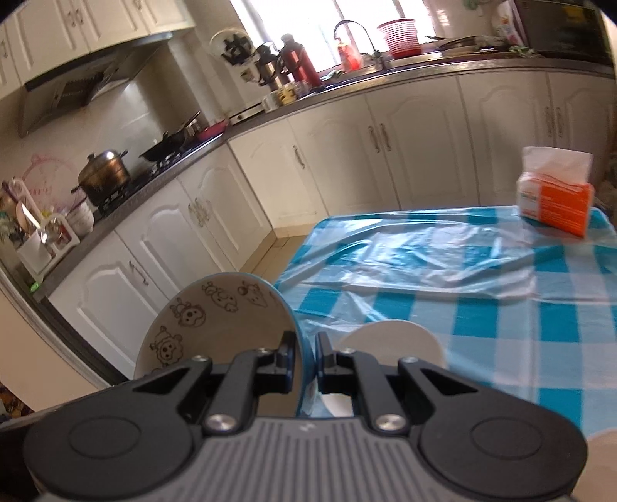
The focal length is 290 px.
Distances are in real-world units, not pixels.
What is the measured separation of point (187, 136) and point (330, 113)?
33.22 inches

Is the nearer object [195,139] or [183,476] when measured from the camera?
[183,476]

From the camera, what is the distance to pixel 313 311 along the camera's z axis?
389 mm

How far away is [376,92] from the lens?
96.6 cm

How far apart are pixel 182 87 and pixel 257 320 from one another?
1.889 m

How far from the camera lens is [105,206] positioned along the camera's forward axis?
42.32 inches

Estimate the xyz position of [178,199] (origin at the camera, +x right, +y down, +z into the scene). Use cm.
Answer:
(-57.8, -32.1, 117.4)

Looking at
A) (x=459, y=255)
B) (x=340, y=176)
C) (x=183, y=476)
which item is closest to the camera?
(x=183, y=476)

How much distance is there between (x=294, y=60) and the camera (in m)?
1.249

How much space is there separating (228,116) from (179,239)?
3.299 ft

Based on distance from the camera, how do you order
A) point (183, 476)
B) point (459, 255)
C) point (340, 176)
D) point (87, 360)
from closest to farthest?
point (183, 476), point (459, 255), point (87, 360), point (340, 176)

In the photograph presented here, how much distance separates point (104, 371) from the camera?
2.867ft

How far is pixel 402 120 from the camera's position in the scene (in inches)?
39.52

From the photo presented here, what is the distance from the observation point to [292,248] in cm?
162.0

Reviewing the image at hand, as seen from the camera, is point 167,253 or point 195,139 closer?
point 167,253

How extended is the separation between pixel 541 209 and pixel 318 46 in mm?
1627

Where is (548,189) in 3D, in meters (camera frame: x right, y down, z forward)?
(0.340, -0.116, 0.289)

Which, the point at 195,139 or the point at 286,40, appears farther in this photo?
the point at 195,139

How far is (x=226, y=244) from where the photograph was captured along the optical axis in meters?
1.423

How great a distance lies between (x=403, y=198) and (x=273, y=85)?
38.23 inches

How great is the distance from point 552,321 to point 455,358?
124 mm

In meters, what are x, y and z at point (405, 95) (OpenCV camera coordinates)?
(0.380, -0.682, 0.926)

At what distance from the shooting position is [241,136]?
52.99 inches
